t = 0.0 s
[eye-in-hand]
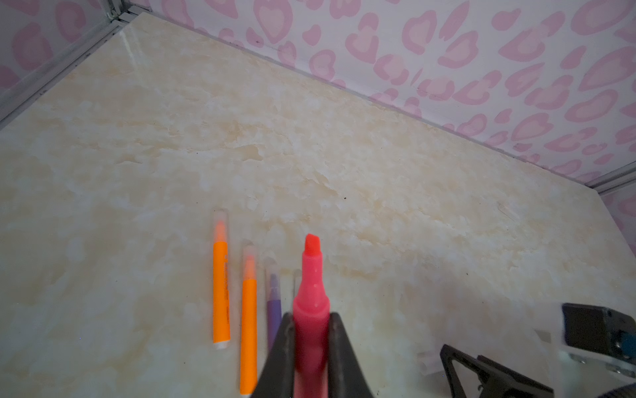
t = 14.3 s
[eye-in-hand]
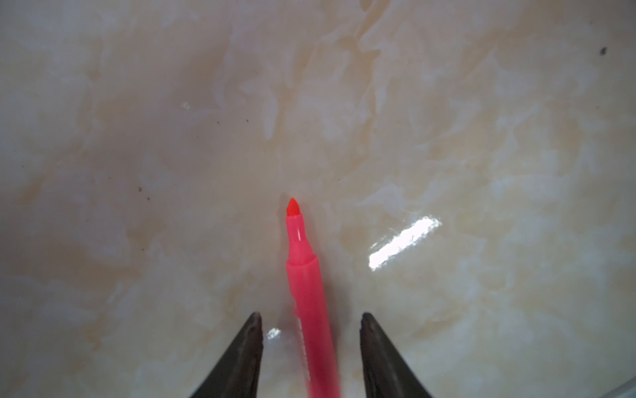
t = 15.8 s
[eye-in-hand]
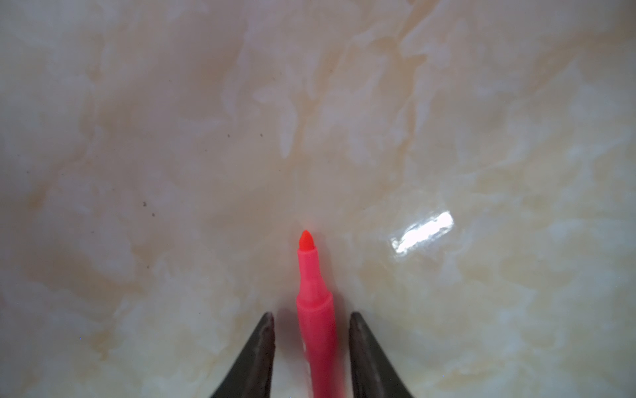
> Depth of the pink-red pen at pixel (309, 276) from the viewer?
Approx. 8.8cm.
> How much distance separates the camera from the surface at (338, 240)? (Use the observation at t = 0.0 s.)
Approx. 30.7cm.
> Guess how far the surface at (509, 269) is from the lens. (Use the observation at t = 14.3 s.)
Approx. 10.4cm.
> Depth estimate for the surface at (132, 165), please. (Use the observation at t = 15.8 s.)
Approx. 9.7cm.
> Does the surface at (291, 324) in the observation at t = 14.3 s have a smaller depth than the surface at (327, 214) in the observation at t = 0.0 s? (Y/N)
Y.
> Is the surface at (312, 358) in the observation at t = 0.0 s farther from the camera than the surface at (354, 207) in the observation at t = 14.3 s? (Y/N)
N.
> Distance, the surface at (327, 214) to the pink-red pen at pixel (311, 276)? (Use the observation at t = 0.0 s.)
Approx. 24.1cm.
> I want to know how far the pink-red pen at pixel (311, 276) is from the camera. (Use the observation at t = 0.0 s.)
Approx. 8.1cm.
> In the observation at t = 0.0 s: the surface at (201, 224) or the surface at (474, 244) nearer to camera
The surface at (201, 224).
